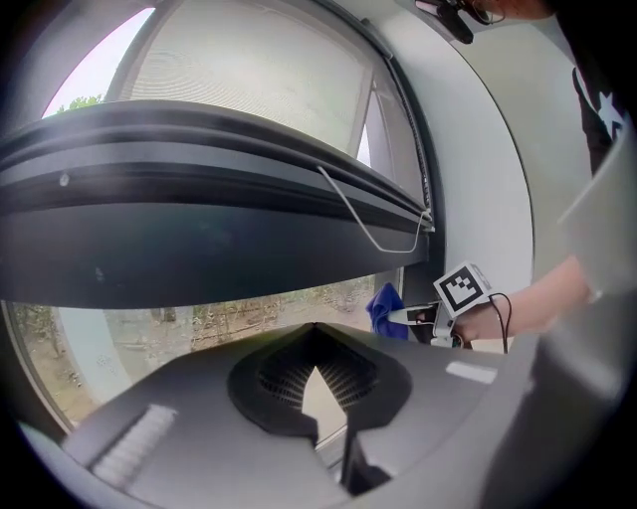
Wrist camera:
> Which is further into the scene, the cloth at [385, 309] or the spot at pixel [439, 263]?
The spot at pixel [439, 263].
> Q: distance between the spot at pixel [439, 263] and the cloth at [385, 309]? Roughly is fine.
Roughly 24 cm.
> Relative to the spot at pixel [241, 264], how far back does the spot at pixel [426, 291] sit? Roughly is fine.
Roughly 28 cm.
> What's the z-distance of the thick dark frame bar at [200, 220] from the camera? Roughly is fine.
Roughly 8 cm.
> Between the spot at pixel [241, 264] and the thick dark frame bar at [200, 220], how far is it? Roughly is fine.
Roughly 4 cm.
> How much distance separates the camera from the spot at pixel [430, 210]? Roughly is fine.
Roughly 33 cm.
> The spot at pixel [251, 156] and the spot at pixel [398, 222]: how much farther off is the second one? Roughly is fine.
Roughly 13 cm.
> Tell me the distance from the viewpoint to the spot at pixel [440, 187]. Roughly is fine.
Roughly 34 cm.
